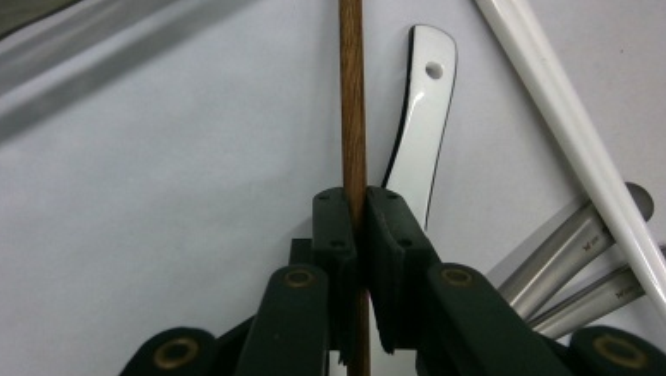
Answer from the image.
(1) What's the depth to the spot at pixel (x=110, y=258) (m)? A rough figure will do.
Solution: It's about 0.11 meters away.
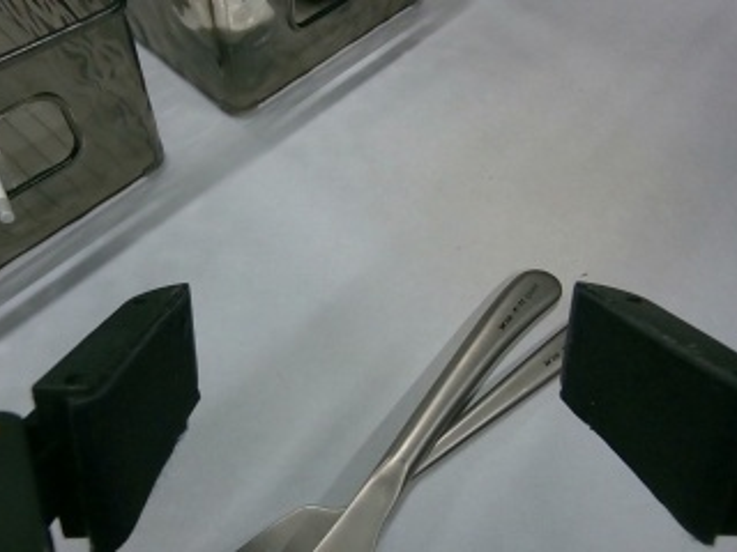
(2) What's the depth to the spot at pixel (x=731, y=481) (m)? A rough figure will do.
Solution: It's about 0.07 meters away.
